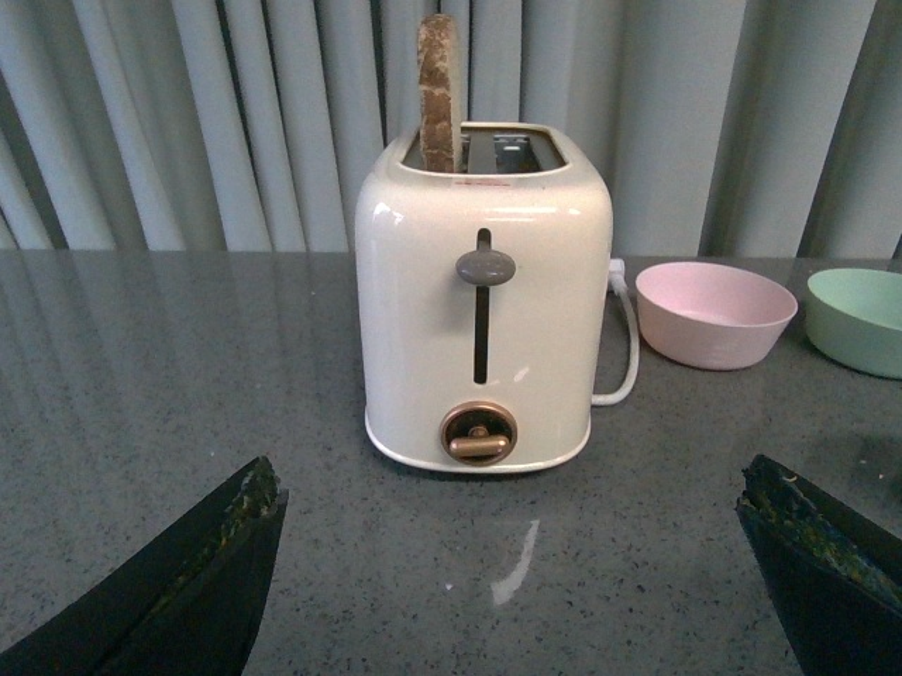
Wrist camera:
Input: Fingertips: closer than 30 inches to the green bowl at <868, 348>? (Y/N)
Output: Y
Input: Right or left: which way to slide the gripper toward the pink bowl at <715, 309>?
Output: Right
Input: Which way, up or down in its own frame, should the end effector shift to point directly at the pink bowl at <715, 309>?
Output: Down
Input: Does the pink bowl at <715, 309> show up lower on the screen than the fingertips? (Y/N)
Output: N
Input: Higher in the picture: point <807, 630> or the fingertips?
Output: The fingertips
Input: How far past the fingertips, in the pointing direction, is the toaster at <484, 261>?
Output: Approx. 131 millimeters
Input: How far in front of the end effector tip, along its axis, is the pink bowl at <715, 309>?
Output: Approx. 356 millimeters
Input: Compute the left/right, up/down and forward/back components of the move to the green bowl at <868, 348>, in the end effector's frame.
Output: Right 292 millimeters, down 132 millimeters, forward 268 millimeters
